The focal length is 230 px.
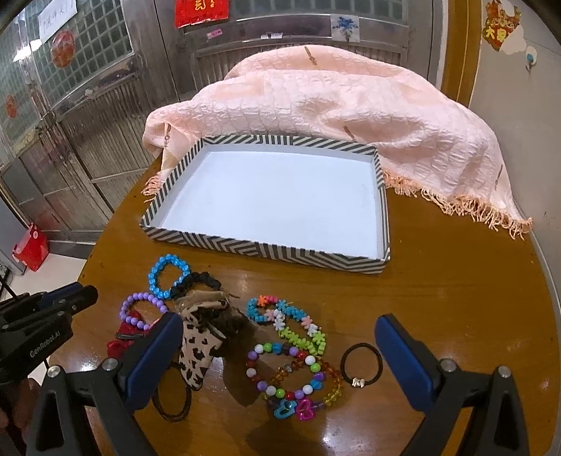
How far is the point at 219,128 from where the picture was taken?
40.2 cm

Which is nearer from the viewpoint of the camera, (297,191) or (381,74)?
(297,191)

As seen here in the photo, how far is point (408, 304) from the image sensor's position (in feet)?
0.747

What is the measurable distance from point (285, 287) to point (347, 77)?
17.29 inches

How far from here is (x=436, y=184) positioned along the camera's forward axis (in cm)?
33.4

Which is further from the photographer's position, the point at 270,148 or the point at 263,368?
the point at 270,148

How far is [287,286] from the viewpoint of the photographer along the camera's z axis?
257 mm

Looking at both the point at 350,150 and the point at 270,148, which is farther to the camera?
the point at 270,148

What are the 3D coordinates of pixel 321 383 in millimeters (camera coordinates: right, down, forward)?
(39, 143, 178)

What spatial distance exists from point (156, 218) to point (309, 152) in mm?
280

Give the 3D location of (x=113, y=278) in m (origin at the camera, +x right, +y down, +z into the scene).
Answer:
(-0.251, 0.070, 0.279)

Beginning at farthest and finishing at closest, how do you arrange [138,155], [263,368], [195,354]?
[138,155]
[263,368]
[195,354]

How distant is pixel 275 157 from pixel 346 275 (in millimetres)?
250

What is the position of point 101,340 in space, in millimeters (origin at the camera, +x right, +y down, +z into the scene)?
(-241, 143, 215)

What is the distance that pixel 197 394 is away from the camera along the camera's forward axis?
0.179 m

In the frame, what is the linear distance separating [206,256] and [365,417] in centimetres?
26.6

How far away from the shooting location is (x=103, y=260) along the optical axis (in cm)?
30.2

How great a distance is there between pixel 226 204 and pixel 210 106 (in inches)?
7.70

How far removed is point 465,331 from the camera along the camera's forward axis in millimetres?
193

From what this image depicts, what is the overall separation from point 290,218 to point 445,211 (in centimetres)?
26.0

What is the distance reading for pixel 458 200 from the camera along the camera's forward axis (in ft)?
1.059

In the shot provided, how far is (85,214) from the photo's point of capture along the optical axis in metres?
1.195

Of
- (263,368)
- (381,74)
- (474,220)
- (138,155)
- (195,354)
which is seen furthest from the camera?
(138,155)
